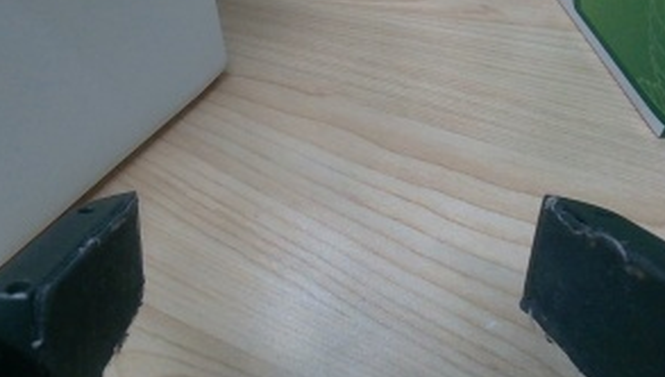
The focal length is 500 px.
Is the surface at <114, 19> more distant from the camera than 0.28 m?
No
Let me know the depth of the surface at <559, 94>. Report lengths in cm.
20.3 cm
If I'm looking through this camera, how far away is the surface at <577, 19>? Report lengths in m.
0.231 m
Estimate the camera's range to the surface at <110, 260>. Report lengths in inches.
3.0 in
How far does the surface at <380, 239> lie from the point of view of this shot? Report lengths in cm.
15.8 cm
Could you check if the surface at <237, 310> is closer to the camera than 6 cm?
No
